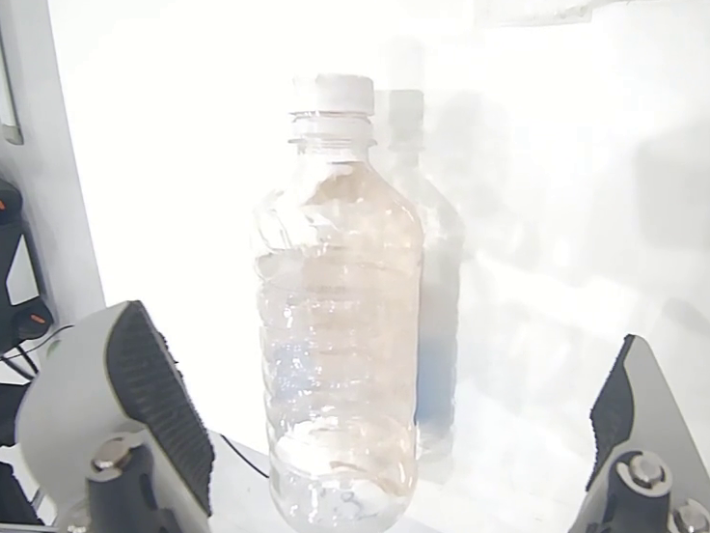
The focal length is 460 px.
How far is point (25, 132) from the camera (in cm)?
137.2
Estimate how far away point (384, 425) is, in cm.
18.3
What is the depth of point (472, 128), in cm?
16.8
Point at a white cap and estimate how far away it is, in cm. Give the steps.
Position in the image: (323, 94)
Edge pixels: (295, 92), (373, 95)
Span in the image = √((373 − 295)² + (95 − 92)²) = 78 px
True span ≈ 2.6 cm
Distance = focal length × true span ÷ span in the image = 460 × 2.6 ÷ 78 = 15.3 cm
